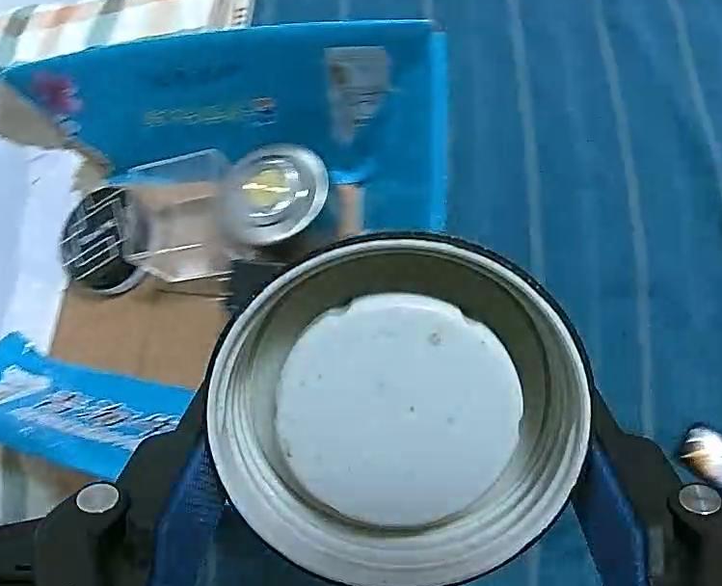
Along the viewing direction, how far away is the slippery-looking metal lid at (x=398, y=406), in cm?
Around 9.8 centimetres.
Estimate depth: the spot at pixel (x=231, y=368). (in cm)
Around 9.9 centimetres.
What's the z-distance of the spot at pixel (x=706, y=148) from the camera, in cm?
Around 35.2 centimetres.
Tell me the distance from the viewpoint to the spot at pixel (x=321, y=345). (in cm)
Around 10.0 centimetres.
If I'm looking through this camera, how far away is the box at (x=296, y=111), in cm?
Around 36.3 centimetres.
